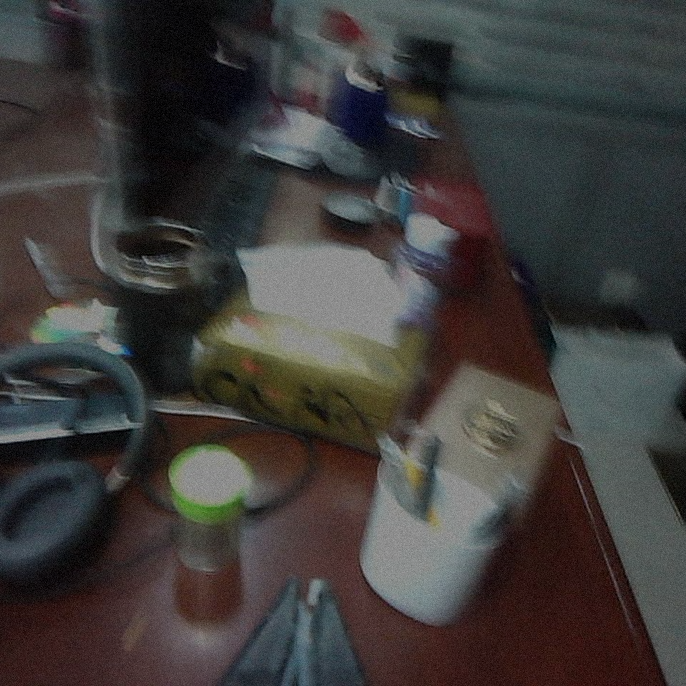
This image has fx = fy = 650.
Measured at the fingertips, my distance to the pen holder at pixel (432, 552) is 36 cm.
